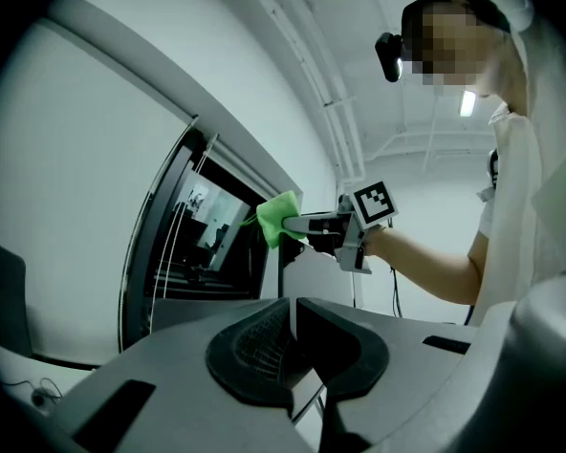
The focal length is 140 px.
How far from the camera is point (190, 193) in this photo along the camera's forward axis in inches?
28.26

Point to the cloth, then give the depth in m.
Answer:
[278,219], 0.276 m

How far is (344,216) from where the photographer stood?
0.215 m

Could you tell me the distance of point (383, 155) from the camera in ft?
7.062

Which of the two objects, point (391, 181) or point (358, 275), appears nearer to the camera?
point (358, 275)

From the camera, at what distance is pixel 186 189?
695 millimetres

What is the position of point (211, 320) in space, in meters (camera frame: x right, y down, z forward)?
(-0.039, 0.051, 0.067)

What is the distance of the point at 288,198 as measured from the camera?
10.49 inches

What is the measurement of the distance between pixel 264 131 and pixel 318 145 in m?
1.115

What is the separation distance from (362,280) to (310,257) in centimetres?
195.1

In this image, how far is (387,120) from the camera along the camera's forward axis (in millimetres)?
1674

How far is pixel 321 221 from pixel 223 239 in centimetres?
86.0

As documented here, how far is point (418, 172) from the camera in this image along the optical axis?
1844 mm

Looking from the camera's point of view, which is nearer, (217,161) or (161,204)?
(161,204)

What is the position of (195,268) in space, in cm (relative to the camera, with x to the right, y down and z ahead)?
(-52.9, 24.9, 78.7)

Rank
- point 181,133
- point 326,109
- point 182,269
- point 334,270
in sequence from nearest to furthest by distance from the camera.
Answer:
point 334,270 < point 181,133 < point 182,269 < point 326,109

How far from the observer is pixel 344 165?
82.08 inches

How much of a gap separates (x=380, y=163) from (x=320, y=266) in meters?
2.878
